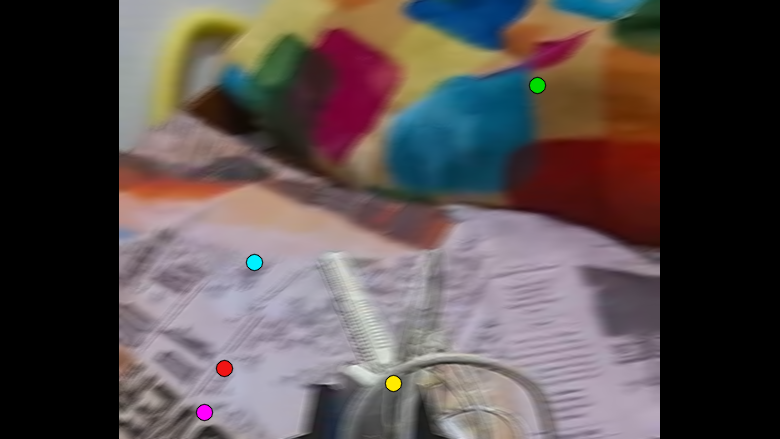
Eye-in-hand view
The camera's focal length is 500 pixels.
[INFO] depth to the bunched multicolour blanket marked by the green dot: 34 centimeters.
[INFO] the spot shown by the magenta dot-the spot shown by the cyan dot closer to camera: The spot shown by the magenta dot.
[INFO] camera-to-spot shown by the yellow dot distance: 11 centimeters.
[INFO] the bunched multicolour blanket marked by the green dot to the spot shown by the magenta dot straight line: 31 centimeters.
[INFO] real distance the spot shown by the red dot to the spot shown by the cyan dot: 10 centimeters.
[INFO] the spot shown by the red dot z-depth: 28 centimeters.
